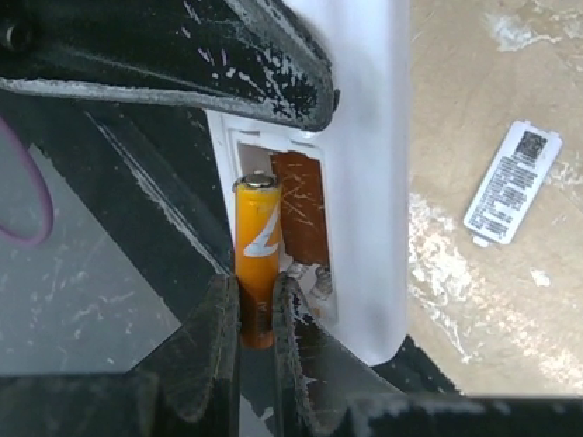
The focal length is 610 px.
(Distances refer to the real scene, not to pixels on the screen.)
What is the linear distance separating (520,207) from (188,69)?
212 mm

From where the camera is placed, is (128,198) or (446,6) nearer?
(446,6)

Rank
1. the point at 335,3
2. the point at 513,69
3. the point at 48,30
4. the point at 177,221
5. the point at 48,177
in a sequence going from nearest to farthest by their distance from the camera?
the point at 335,3, the point at 48,30, the point at 513,69, the point at 177,221, the point at 48,177

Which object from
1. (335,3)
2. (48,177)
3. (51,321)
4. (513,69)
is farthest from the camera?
(51,321)

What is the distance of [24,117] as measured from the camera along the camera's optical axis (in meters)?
0.399

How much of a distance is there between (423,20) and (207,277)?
191mm

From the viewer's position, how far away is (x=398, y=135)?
124mm

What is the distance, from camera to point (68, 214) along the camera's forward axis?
40.2 cm

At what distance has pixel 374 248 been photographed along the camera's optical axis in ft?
0.462

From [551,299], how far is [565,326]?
14 mm

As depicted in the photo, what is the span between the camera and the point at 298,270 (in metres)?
0.157

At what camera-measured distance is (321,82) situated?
10.8 cm

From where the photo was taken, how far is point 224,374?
0.282 feet

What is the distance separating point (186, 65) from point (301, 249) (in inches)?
2.22

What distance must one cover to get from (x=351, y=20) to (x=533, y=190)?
205 millimetres

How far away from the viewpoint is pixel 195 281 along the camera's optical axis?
37.4cm

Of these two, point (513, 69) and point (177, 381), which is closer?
point (177, 381)

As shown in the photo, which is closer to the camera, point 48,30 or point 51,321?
point 48,30

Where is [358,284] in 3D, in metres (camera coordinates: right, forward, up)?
(0.016, 0.149, -0.016)

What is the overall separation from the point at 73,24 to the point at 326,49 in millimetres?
57

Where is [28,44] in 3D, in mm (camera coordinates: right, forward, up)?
(-58, 131, 39)

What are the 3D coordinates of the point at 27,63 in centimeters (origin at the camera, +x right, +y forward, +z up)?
(-5.9, 13.1, 3.4)

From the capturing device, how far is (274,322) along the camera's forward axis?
108 millimetres
